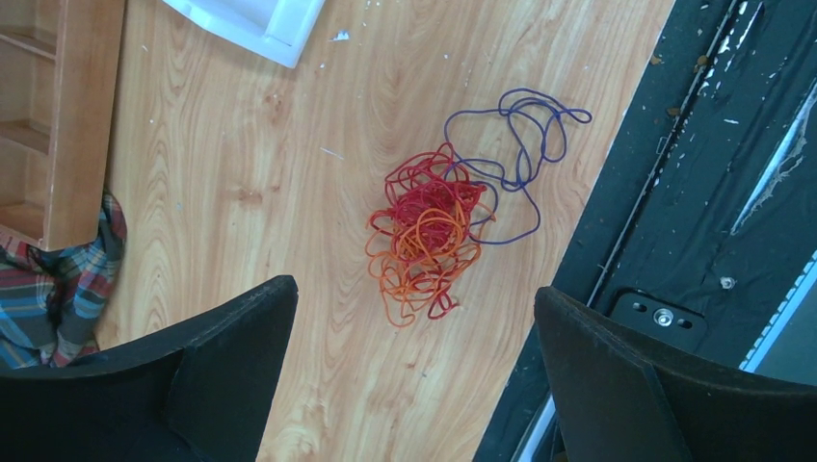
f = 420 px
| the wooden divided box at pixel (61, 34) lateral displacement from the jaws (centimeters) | left: 28.4 |
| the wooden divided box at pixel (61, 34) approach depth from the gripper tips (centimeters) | 24.3 |
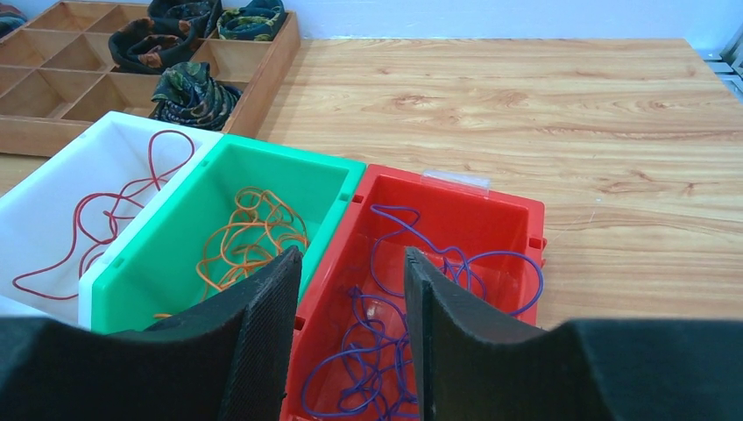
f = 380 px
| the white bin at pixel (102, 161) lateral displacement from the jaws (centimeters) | left: 22.3 |
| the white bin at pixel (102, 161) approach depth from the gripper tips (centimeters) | 15.6 |
